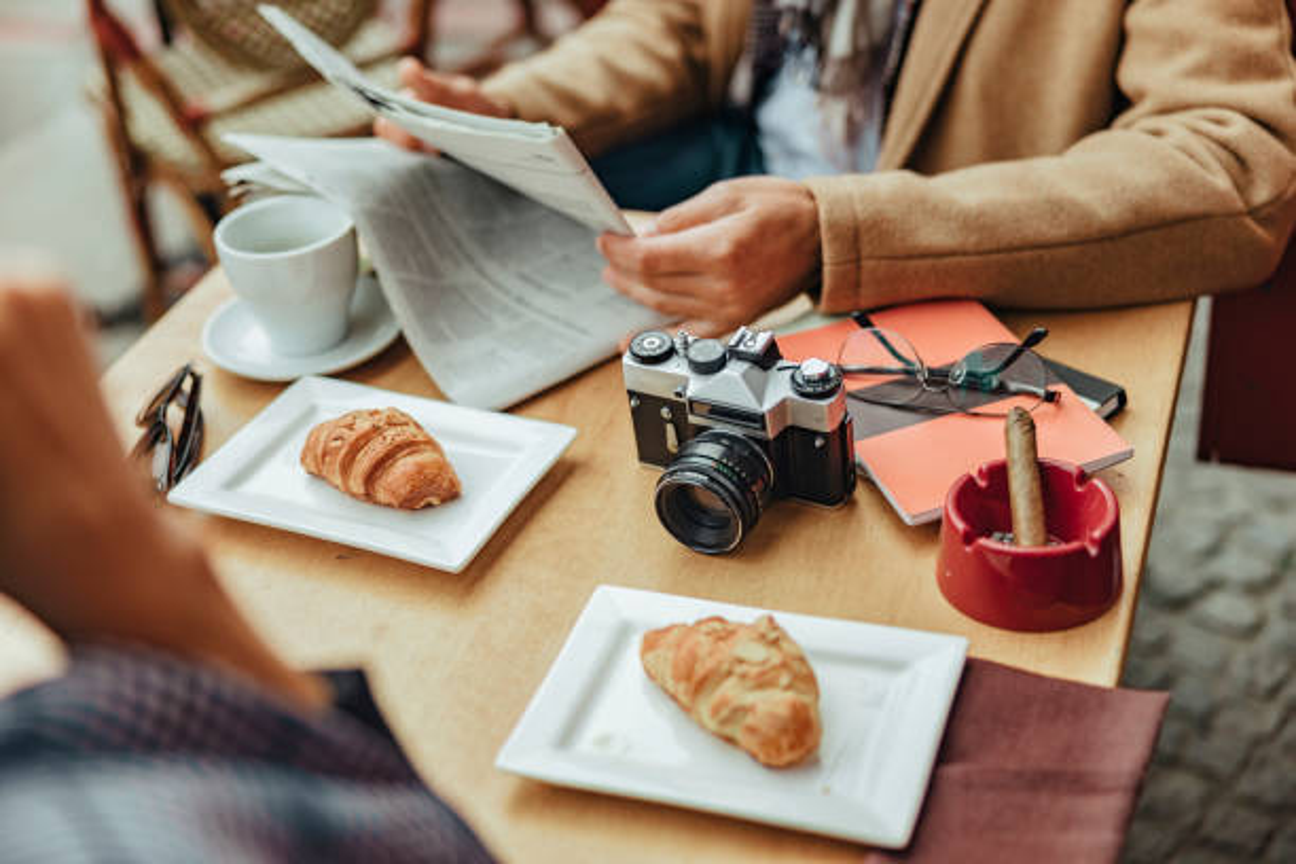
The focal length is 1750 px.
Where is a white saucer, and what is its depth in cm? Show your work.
Location: (270, 365)
Edges: (204, 350), (399, 327)
Apparent size = sqrt((399 - 204)^2 + (350 - 327)^2) = 196 px
Physical size ≈ 13.2 cm
Distance = focal length * physical size / apparent size = 1750 * 13.2 / 196 = 117.9 cm
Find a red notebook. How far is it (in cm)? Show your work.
Location: (949, 437)
Edges: (780, 348), (1127, 458)
Apparent size = sqrt((1127 - 780)^2 + (458 - 348)^2) = 364 px
Physical size ≈ 20.9 cm
Distance = focal length * physical size / apparent size = 1750 * 20.9 / 364 = 100.5 cm
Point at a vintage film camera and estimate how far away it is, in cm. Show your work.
Location: (735, 433)
Edges: (625, 384), (854, 483)
Apparent size = sqrt((854 - 625)^2 + (483 - 384)^2) = 249 px
Physical size ≈ 13.7 cm
Distance = focal length * physical size / apparent size = 1750 * 13.7 / 249 = 96.3 cm
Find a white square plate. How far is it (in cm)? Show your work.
Location: (721, 776)
Edges: (526, 712), (941, 733)
Apparent size = sqrt((941 - 526)^2 + (733 - 712)^2) = 416 px
Physical size ≈ 20.3 cm
Distance = focal length * physical size / apparent size = 1750 * 20.3 / 416 = 85.4 cm
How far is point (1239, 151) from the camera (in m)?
1.105
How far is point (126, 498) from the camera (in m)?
0.614
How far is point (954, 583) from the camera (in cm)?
91.5
